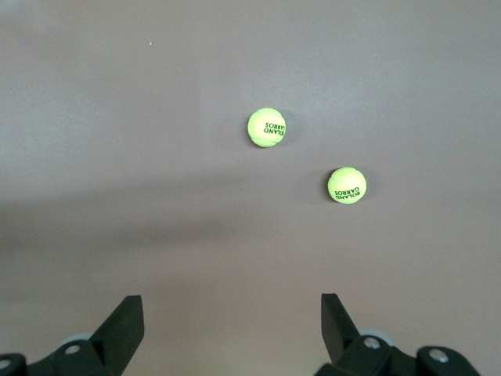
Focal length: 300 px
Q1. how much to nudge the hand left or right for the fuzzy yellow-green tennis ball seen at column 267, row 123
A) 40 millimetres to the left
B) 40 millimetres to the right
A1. B) 40 millimetres to the right

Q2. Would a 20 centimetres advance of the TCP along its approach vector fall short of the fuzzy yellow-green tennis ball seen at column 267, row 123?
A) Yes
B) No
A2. A) Yes

